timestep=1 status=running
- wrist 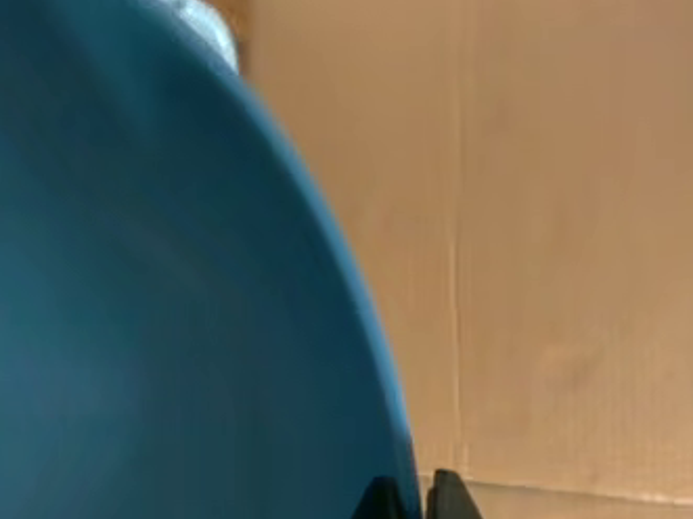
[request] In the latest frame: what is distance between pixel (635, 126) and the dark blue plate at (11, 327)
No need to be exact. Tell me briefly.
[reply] About 398 millimeters.
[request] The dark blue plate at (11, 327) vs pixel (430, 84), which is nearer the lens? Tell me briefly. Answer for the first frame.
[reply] Closer: the dark blue plate at (11, 327)
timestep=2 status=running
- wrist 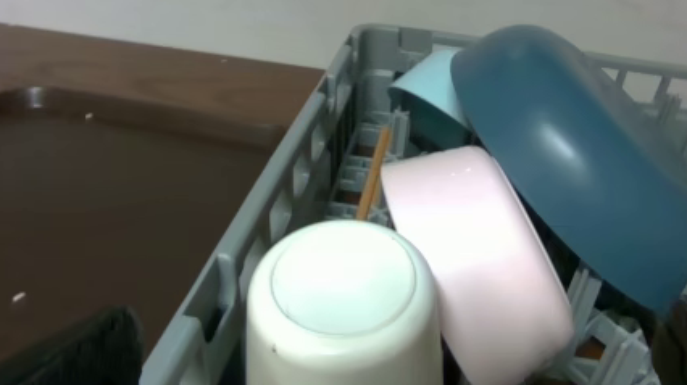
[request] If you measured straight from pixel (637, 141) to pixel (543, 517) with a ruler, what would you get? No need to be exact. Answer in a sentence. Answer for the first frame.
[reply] I get 266 millimeters.
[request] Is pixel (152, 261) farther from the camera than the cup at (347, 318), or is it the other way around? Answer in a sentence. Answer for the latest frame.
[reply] Pixel (152, 261) is farther.
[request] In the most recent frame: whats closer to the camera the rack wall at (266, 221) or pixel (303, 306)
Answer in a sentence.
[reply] The nearer one is pixel (303, 306).
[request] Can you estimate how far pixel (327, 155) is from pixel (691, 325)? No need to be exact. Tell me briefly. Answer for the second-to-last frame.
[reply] approx 288 millimeters
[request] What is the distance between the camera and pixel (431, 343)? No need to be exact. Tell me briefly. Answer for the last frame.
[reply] 167 millimeters from the camera.
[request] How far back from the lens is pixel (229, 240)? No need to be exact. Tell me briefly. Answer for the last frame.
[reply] About 217 millimeters.
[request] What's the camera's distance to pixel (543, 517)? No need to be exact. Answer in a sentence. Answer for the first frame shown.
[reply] That's 462 millimeters.
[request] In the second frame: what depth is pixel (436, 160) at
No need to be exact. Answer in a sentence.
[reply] It's roughly 245 millimeters from the lens.
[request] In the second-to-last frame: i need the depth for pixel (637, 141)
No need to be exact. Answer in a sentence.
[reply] It's 432 millimeters away.
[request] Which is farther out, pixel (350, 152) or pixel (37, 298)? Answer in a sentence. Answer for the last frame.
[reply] The farther one is pixel (350, 152).
